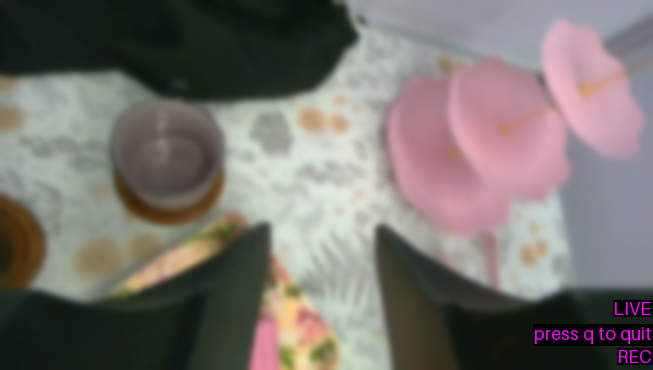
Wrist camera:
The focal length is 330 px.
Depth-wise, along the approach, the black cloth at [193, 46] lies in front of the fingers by 243 millimetres.
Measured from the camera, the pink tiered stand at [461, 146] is 390 millimetres away.
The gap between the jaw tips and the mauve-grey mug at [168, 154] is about 272 millimetres.
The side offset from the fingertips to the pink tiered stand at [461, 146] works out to 159 millimetres to the right.
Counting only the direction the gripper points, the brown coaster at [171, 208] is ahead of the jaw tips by 117 millimetres.
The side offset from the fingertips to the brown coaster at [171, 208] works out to 157 millimetres to the left.
